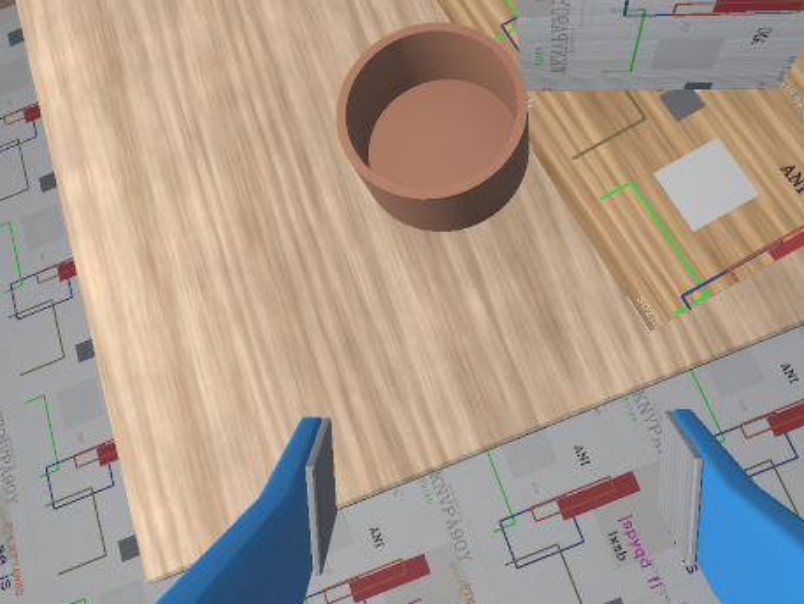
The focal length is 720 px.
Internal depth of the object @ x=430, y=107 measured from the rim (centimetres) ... 5.1 centimeters
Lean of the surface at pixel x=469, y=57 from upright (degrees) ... 0°
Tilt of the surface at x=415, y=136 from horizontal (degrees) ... 0°
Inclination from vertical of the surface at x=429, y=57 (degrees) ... 0°
